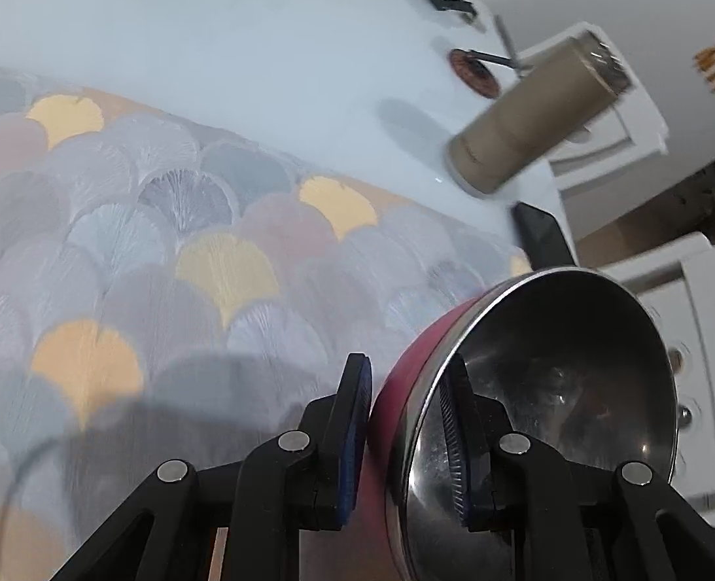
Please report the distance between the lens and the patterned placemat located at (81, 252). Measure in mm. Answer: About 170 millimeters
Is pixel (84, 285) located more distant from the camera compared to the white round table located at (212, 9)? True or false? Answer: False
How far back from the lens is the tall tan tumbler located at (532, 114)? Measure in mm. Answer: About 287 millimeters
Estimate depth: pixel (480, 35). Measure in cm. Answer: About 57.9 centimeters
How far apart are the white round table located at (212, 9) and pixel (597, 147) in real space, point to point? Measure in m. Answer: About 0.558 meters
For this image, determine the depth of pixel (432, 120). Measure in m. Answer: About 0.387 meters
